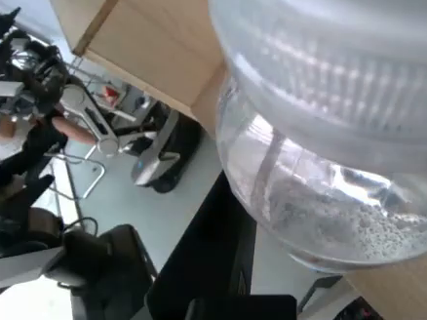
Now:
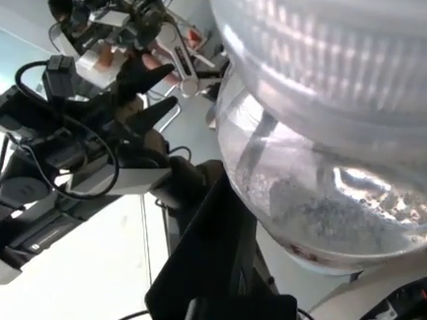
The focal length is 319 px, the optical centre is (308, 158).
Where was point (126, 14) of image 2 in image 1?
[20, 81]
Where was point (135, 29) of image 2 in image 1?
[33, 97]
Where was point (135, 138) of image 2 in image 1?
[10, 224]
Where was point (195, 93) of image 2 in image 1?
[117, 150]
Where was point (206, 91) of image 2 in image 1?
[128, 147]
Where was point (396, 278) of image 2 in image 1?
[335, 303]
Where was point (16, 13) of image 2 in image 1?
out of view
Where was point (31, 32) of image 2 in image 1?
out of view
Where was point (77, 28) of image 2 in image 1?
out of view
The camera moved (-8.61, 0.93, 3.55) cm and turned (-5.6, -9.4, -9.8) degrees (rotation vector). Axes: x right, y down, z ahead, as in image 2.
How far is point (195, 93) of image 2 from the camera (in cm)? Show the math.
In image 1: (117, 150)
Lens distortion: small
Corrected for the turn = (117, 150) rotated by (5.6, 9.4, 9.8) degrees = (187, 94)
Shift in x = 187 − 195 = -8 px, too small to triangulate
Depth by eye ≈ 197.8 cm
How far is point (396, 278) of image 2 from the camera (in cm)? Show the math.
In image 1: (335, 303)
Lens distortion: small
Corrected for the turn = (335, 303) rotated by (5.6, 9.4, 9.8) degrees = (364, 276)
Shift in x = 364 − 396 = -32 px
Pixels from centre = 364 − 308 = 56 px
Depth = (focal length × move right − pixels from centre × move ahead) / shift = (319 × (-8.61) − 56 × 3.55) / (-32) = (-2746.59 − 198.8) / (-32) = -2945.39 / (-32) = 92.0 cm
